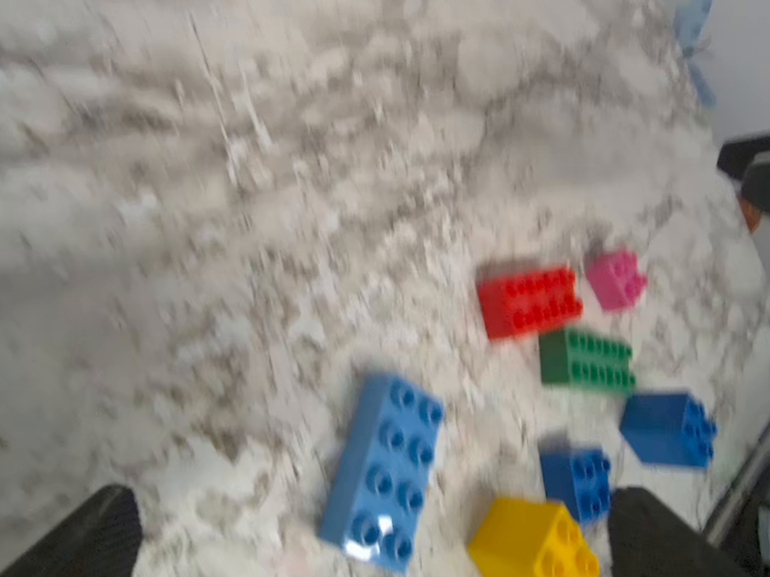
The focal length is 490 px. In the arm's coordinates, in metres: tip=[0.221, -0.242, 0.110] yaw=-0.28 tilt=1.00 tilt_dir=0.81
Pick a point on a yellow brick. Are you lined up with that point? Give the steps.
Yellow brick: at (534, 564)
Spot straight below the gripper: (198, 475)
Offset right in the image ≈ 0.133 m
Offset up in the image ≈ -0.036 m
Image right, in the arm's axes = (cos(yaw), sin(yaw)) = (cos(-0.28), sin(-0.28)) = (0.961, -0.276)
Image up, in the arm's axes = (-sin(yaw), cos(yaw)) = (0.276, 0.961)
Move = offset right × image right + offset up × image up = 0.133 × (0.961, -0.276) + (-0.036) × (0.276, 0.961) = (0.118, -0.071) m
Goal = tip + move = (0.221, -0.242) + (0.118, -0.071) = (0.339, -0.313) m
Length of the move = √(0.118² + (-0.071)²) = 0.138 m
Lined up (within 0.02 m)? 0.138 ≥ 0.02, so no
